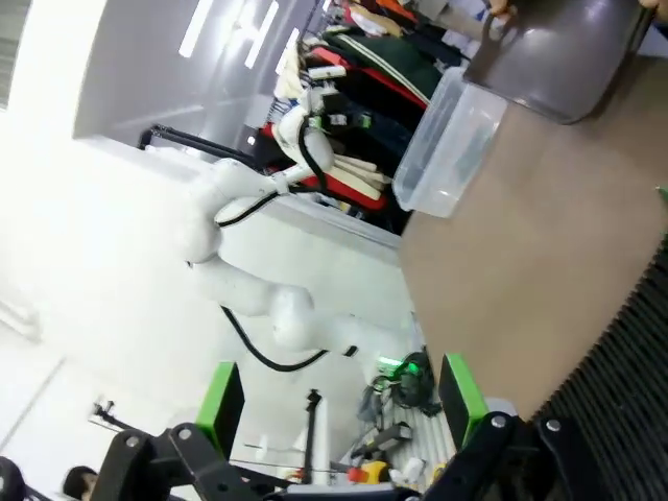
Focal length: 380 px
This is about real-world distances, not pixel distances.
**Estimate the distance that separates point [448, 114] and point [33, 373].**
330.6cm.

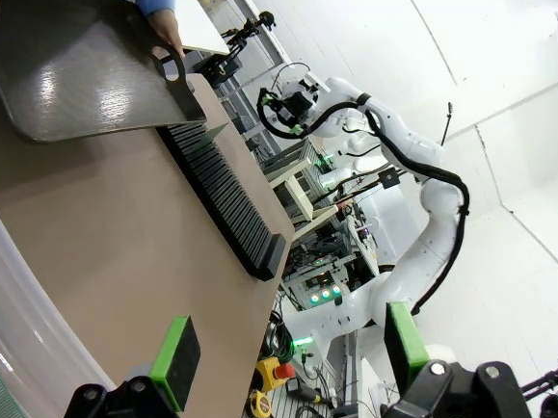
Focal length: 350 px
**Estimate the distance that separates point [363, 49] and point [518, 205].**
296.6cm.

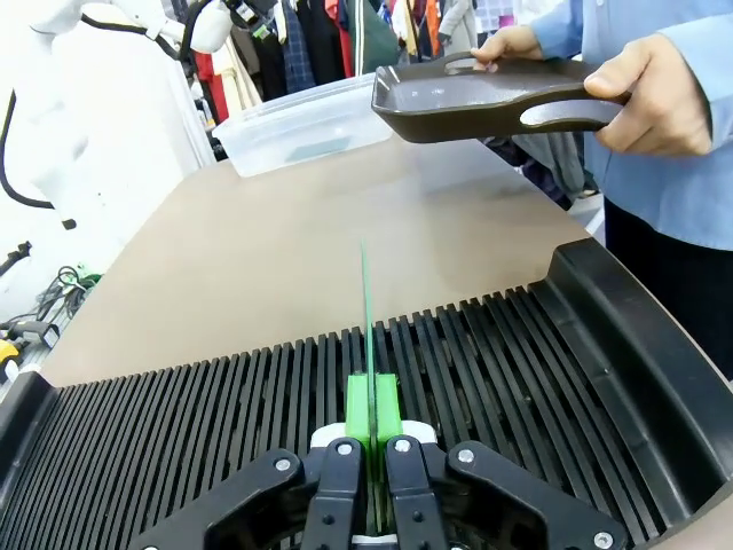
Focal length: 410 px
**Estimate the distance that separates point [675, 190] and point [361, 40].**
156.7cm.

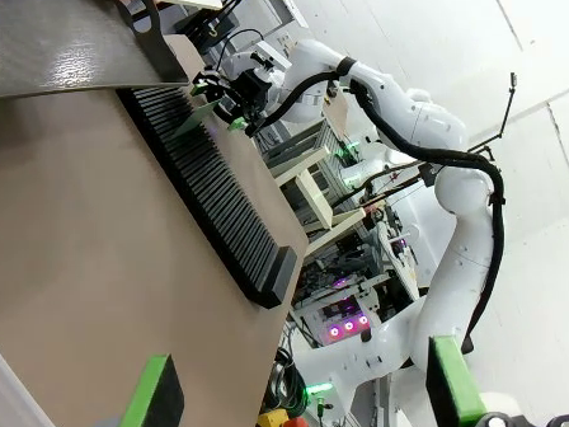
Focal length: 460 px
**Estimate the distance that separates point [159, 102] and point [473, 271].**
67.7cm.

